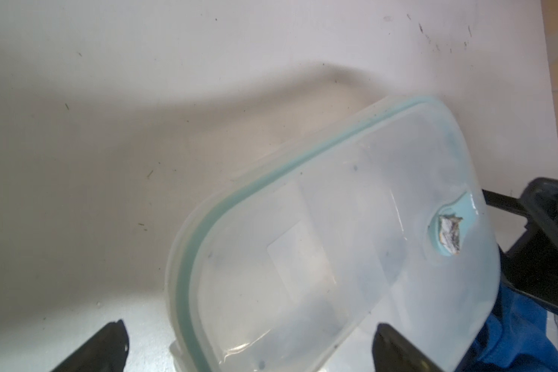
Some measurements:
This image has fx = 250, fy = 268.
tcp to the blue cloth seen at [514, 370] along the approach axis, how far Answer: about 7.8 cm
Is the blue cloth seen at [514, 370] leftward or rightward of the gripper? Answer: right
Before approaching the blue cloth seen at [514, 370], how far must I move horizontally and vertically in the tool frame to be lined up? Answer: right: 25.0 cm; down: 15.8 cm
